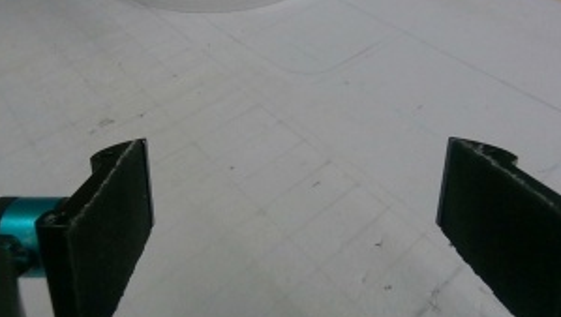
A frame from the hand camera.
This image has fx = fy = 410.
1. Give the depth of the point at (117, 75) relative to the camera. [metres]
0.262 m
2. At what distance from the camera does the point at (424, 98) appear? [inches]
9.9 in
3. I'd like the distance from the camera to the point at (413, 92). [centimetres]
25.5 cm
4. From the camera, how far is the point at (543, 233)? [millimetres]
74 mm
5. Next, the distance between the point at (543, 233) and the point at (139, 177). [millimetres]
85 mm
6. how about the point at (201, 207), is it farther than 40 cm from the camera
No
